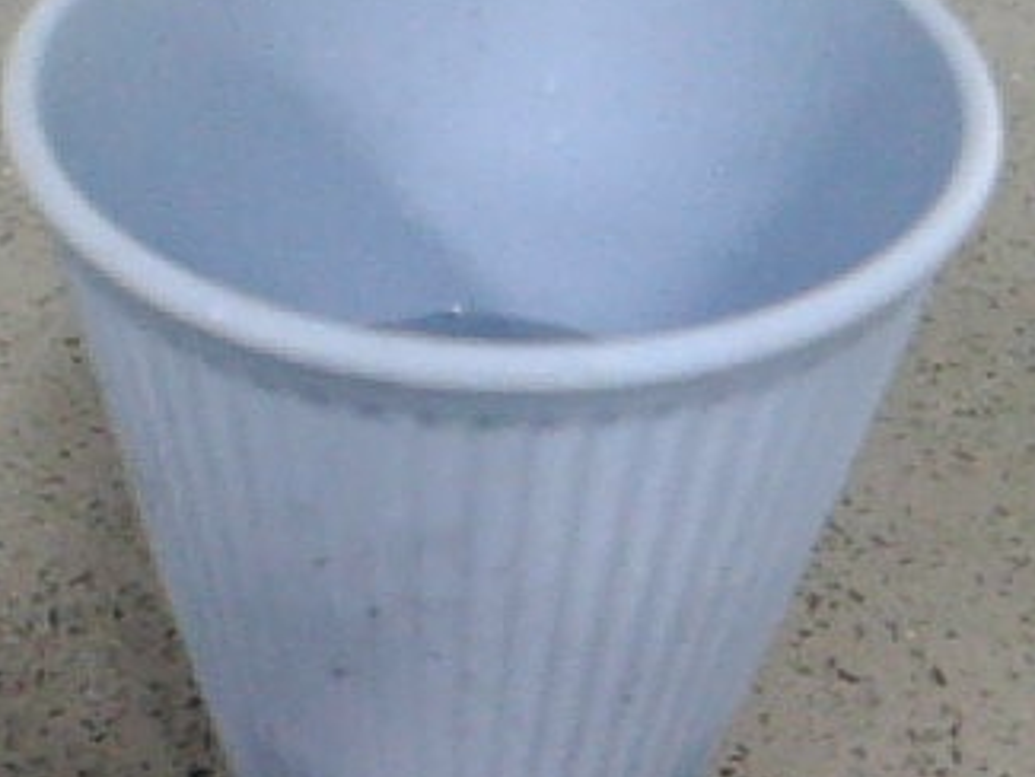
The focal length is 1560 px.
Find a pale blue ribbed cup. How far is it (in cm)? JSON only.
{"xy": [507, 205], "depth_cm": 18.1}
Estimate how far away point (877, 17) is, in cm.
14.4
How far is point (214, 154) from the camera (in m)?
0.16
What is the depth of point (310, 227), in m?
0.17
